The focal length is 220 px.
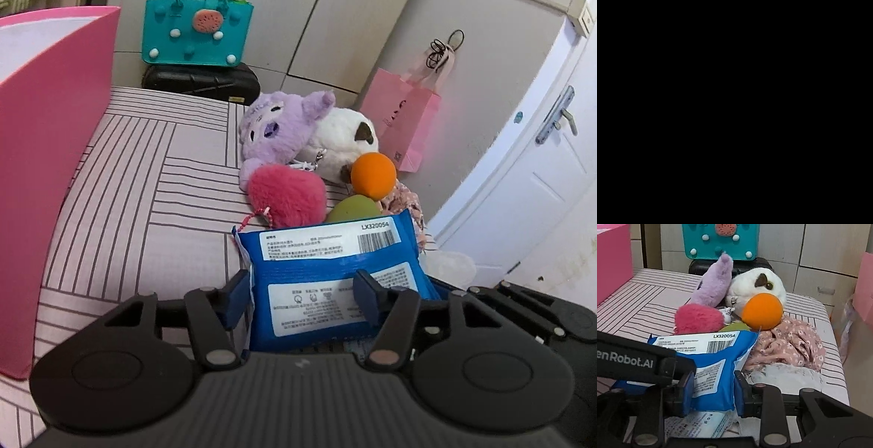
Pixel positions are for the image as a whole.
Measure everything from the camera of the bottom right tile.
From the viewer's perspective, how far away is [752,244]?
0.822m

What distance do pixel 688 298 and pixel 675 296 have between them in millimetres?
21

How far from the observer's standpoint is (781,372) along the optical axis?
6.69 inches

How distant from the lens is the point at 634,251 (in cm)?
116.2

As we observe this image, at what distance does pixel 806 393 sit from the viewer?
0.298ft

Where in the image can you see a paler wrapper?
[704, 424]

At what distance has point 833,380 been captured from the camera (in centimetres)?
22.9

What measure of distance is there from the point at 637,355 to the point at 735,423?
4.49 inches

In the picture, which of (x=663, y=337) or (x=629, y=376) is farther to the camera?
(x=663, y=337)

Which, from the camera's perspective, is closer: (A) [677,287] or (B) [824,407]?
(B) [824,407]

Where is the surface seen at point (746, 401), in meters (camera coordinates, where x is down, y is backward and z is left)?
(0.030, -0.097, -0.005)

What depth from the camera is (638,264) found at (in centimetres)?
120.8

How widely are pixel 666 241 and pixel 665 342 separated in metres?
0.965

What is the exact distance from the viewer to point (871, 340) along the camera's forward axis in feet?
2.738

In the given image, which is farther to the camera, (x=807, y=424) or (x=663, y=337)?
(x=663, y=337)

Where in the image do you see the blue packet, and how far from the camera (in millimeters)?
(713,374), 145 millimeters

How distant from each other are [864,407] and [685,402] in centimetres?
92.1

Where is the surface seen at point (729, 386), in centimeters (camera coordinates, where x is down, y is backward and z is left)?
(3.1, -13.4, 0.3)

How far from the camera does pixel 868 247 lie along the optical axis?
895 millimetres
